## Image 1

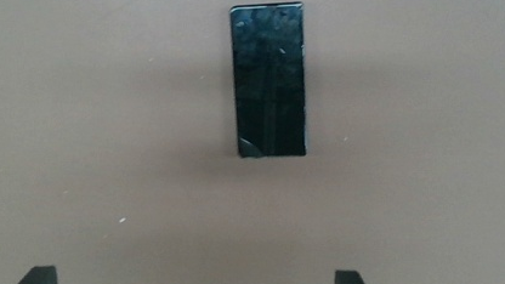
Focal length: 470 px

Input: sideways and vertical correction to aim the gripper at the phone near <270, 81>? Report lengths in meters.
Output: Just 0.053 m right and 0.052 m up.
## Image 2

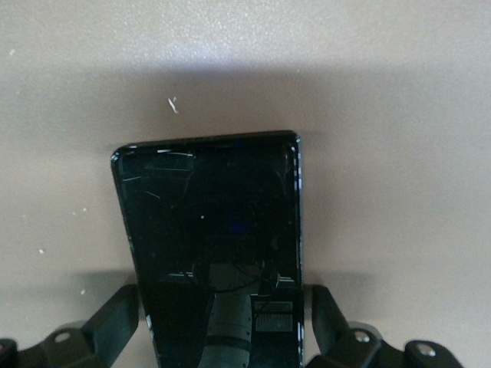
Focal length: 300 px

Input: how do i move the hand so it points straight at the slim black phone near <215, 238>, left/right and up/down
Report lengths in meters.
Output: 0.002 m left and 0.044 m up, roughly.
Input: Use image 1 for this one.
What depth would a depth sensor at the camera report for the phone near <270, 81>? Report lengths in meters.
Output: Approximately 0.472 m.
